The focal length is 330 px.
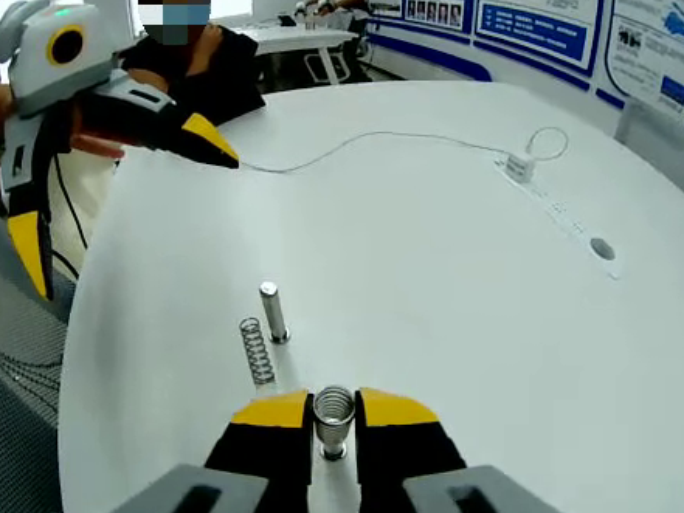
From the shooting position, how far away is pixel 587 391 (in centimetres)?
19.5

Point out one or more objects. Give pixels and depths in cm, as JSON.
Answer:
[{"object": "coiled spring", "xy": [331, 423], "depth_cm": 10.8}]

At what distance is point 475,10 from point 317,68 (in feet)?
4.843

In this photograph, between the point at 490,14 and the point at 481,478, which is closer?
the point at 481,478

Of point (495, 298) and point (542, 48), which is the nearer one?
point (495, 298)

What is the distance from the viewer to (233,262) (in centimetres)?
30.1

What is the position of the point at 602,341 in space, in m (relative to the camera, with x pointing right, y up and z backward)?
(0.242, -0.083, -0.226)

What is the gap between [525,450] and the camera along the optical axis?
0.171 m

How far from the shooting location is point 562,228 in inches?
13.50

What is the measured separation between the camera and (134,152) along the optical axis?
49.8 centimetres

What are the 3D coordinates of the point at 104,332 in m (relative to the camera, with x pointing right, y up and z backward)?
(-0.212, -0.072, -0.233)

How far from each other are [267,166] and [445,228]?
254 mm

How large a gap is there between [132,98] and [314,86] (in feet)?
7.788

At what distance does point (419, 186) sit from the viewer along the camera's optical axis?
39.9cm

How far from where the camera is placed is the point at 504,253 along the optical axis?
31.2 centimetres

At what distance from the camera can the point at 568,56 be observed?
146.2 centimetres

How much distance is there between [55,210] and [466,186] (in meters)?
2.660

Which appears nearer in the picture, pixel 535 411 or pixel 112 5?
pixel 535 411
